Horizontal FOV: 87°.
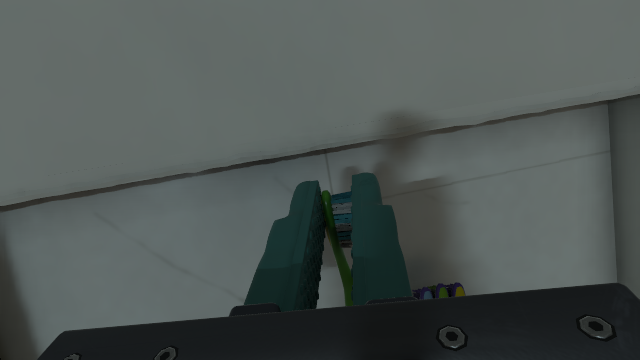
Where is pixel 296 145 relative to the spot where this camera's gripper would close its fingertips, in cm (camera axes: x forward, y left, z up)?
(2.7, 2.1, 2.6)

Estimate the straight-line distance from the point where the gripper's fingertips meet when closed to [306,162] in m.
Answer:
0.138

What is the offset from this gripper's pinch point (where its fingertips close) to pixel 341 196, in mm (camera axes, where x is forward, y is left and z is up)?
(-5, -1, 0)

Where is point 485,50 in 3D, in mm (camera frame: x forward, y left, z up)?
(188, -91, 72)

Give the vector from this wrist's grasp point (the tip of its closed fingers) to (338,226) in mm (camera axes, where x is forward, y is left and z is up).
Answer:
(-3, 0, -13)

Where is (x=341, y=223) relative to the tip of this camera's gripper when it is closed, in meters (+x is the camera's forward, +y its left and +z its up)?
(-0.003, -0.001, -0.012)

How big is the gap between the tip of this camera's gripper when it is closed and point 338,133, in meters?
0.044

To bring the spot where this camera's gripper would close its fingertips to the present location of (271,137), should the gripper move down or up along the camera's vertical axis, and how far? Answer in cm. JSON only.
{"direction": "up", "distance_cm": 3.0}

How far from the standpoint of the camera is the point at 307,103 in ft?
0.583

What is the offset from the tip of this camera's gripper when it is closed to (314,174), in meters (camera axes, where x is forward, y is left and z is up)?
(0.137, 0.013, 0.012)

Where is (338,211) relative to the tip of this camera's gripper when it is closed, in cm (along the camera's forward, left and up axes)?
(-0.6, 0.1, -0.6)

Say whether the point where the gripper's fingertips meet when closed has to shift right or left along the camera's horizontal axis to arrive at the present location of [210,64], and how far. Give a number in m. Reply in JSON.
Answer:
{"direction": "left", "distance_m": 0.063}

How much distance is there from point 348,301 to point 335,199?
0.182 ft

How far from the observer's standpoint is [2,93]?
158mm

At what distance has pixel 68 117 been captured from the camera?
16.3 cm

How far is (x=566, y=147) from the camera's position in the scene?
319 mm

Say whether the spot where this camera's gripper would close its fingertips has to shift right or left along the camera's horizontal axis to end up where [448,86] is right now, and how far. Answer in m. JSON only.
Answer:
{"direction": "right", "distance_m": 0.062}

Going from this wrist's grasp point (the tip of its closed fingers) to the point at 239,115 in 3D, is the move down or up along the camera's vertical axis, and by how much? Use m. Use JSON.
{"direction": "up", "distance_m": 0.040}
